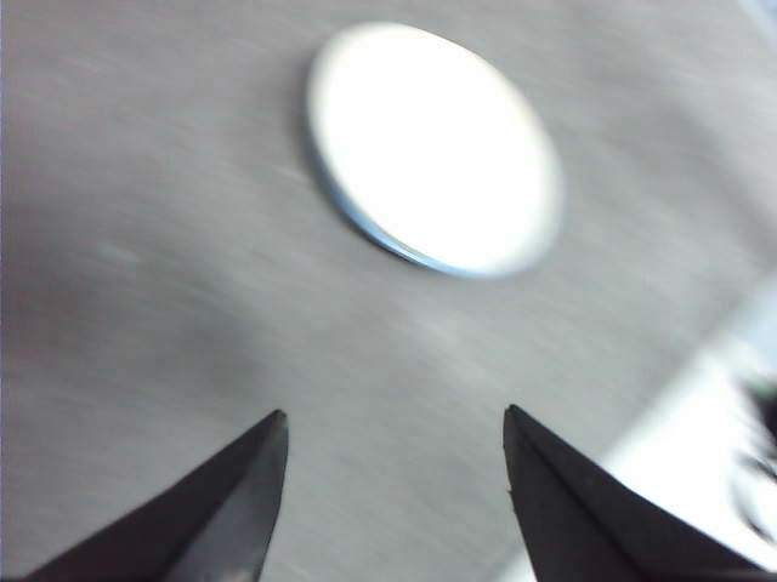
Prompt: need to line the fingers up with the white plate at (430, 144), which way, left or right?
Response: It's right for the white plate at (430, 144).

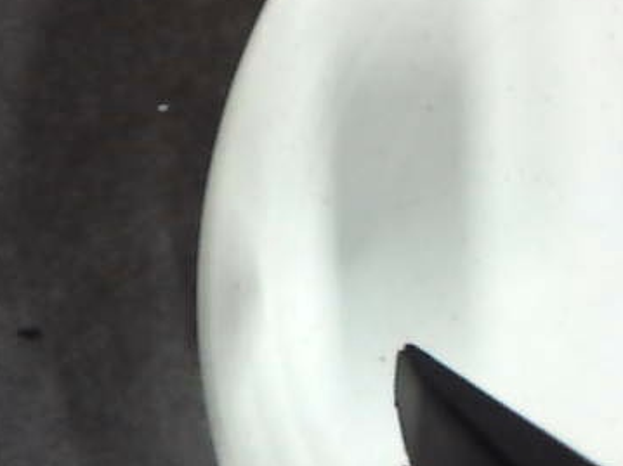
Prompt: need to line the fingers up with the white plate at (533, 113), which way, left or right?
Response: It's right for the white plate at (533, 113).

